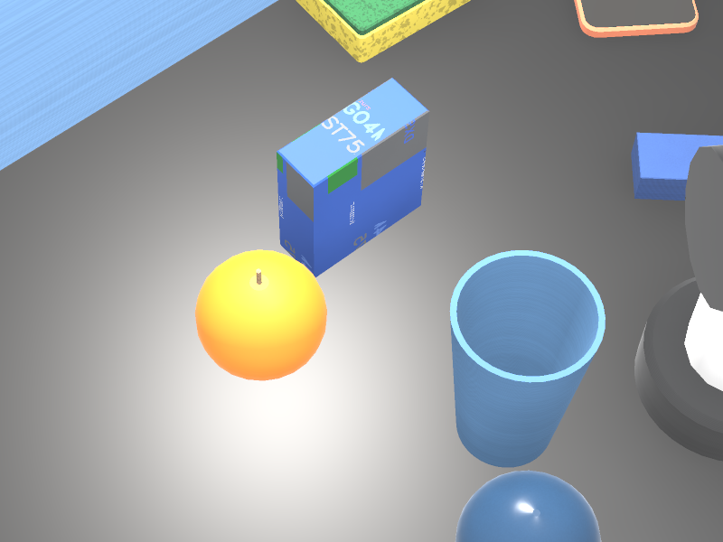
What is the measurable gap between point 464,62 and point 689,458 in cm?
27.8

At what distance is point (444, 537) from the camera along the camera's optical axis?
0.74 m

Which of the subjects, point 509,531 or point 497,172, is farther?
point 497,172

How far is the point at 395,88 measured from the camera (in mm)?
791

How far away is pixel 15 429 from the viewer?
2.531ft

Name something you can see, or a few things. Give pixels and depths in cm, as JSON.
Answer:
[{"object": "box", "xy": [352, 176], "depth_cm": 77.5}]

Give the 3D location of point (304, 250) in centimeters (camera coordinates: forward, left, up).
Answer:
(81.3, 3.0, 1.1)

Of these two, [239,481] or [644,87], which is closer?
[239,481]

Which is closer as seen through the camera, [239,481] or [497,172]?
[239,481]

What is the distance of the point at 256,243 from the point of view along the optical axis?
2.745 feet

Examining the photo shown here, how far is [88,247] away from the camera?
2.733 ft

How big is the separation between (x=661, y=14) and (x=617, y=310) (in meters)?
0.21

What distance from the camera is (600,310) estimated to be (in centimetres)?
69.4

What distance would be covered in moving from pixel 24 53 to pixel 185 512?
505 millimetres

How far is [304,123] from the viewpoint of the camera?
0.88m

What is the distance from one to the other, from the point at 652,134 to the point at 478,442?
220 millimetres

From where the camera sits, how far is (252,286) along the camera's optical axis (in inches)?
29.49

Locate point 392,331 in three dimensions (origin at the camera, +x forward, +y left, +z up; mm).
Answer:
(808, -16, -32)
